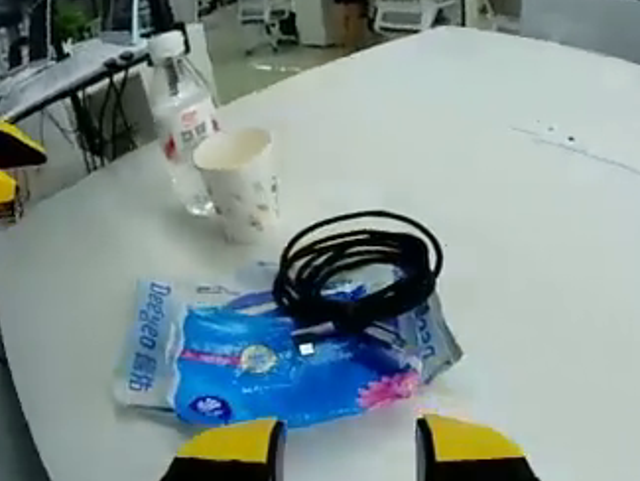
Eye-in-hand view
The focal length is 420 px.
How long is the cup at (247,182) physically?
I'd guess 3.9 inches.
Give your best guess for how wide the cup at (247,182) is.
About 2.1 inches, judging by the image.
